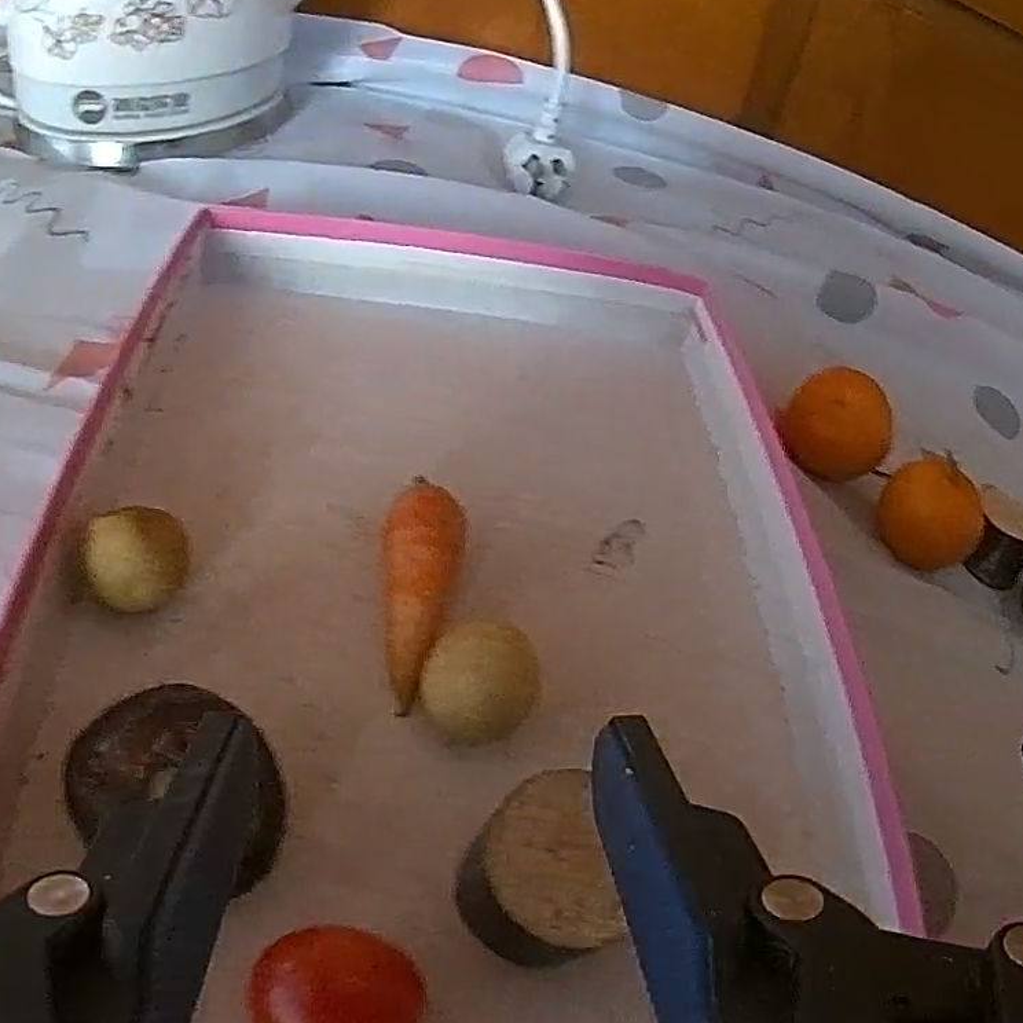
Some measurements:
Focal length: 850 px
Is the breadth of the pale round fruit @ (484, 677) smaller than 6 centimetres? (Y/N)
Y
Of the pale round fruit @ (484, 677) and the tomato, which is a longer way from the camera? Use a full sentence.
Between the pale round fruit @ (484, 677) and the tomato, the one lying at greater depth is the pale round fruit.
